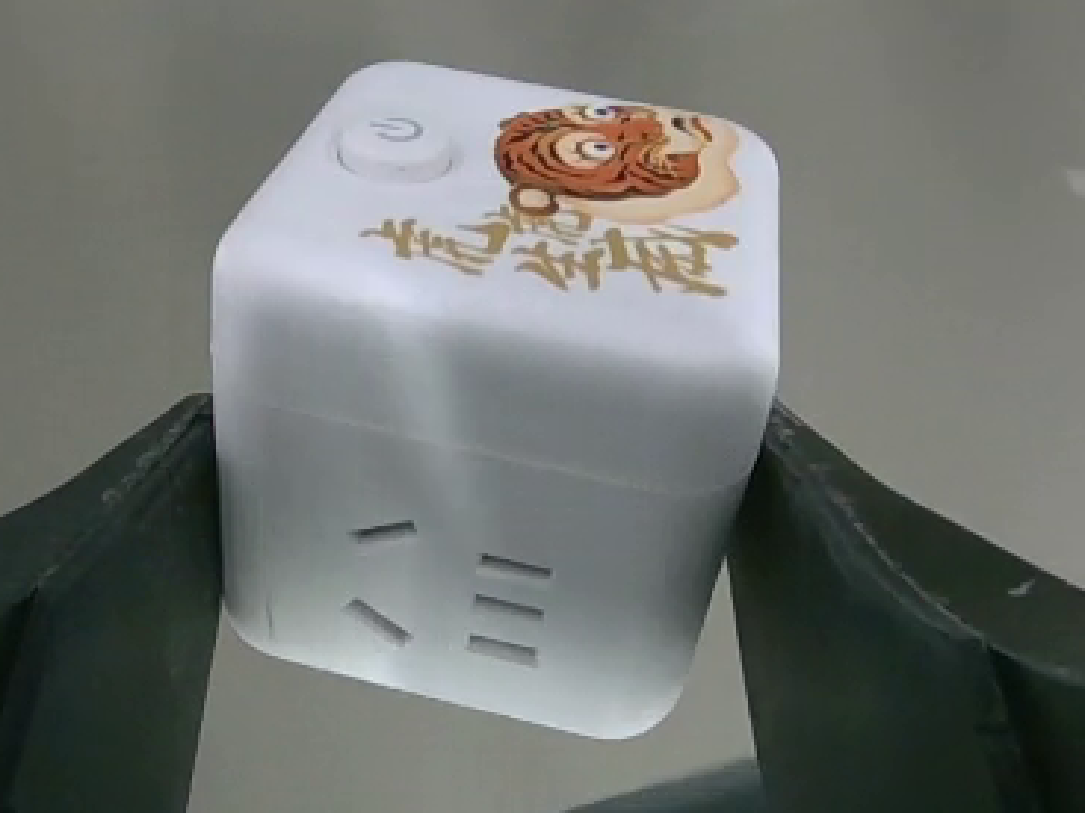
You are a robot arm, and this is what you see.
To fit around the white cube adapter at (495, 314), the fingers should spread 5.5cm.
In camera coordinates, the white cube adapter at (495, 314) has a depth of 10.8cm.
